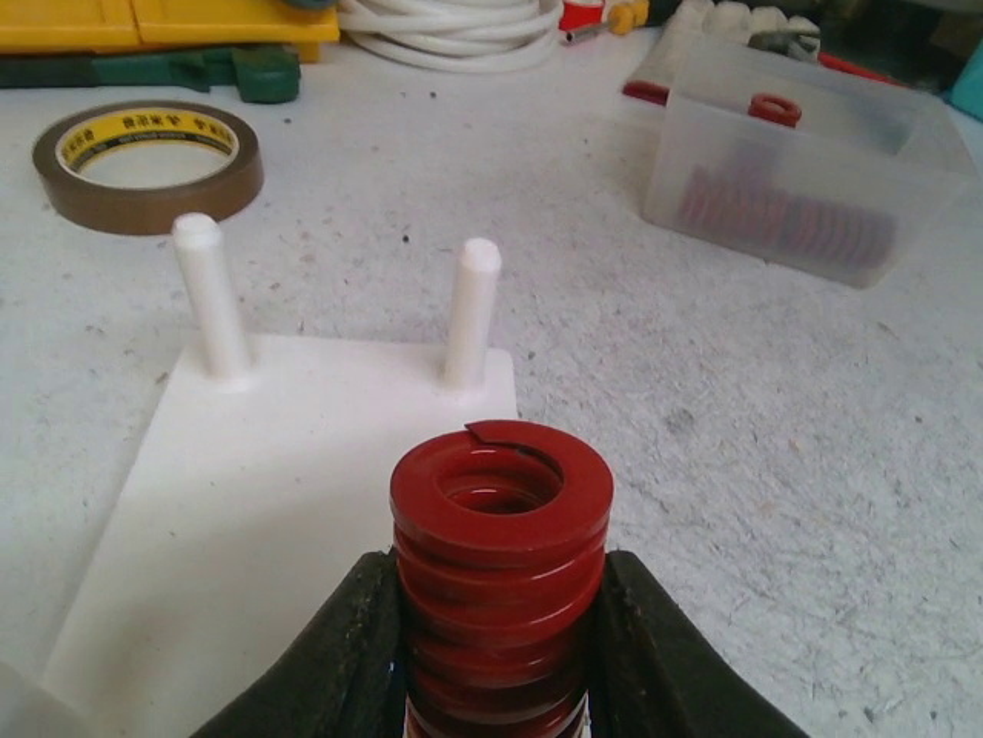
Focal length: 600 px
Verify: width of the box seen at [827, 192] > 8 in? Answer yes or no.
no
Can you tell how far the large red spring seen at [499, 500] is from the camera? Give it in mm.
98 mm
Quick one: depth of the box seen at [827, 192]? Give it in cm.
29.3 cm
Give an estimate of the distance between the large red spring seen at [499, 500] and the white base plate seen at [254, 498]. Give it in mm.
115 mm
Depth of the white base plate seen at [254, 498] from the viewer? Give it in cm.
18.3 cm
